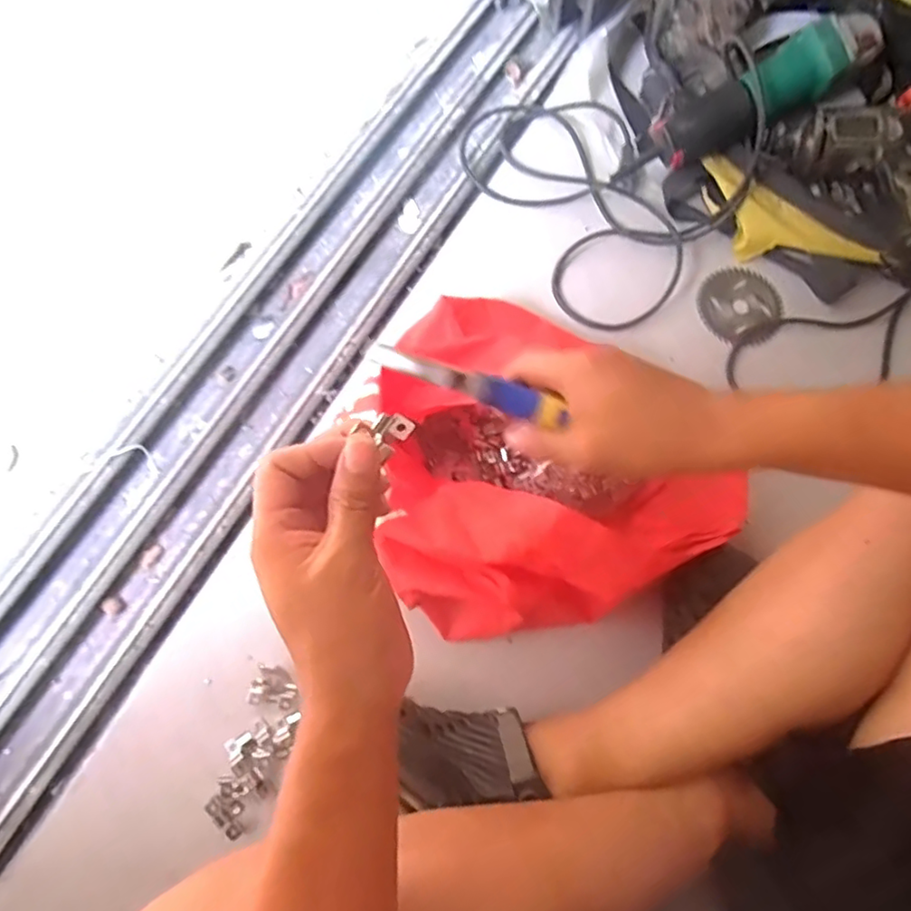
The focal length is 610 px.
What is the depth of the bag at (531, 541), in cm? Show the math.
Edge pixels: (387, 476), (747, 476)
Real span ≈ 33.6 cm
Span in the image = 747 - 387 = 360 px
Depth = focal length * real span / span in the image = 610 * 33.6 / 360 = 56.9 cm
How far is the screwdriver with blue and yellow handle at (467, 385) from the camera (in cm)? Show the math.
Edge pixels: (373, 346), (567, 421)
Real span ≈ 12.2 cm
Span in the image = sqrt((567 - 373)^2 + (421 - 346)^2) = 208 px
Depth = focal length * real span / span in the image = 610 * 12.2 / 208 = 35.8 cm
